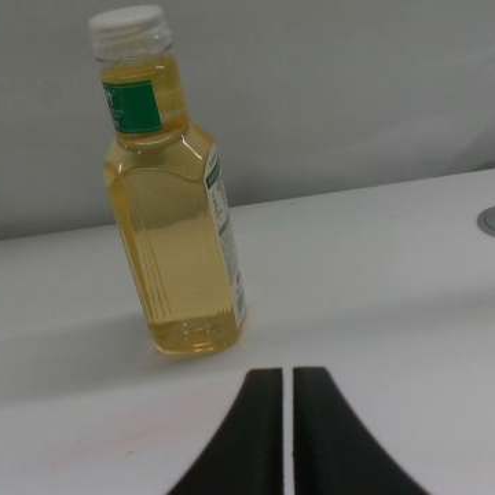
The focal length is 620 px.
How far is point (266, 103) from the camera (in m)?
0.55
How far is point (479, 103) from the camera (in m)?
0.58
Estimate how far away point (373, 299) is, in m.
0.42
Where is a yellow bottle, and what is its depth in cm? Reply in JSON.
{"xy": [172, 206], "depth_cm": 32.9}
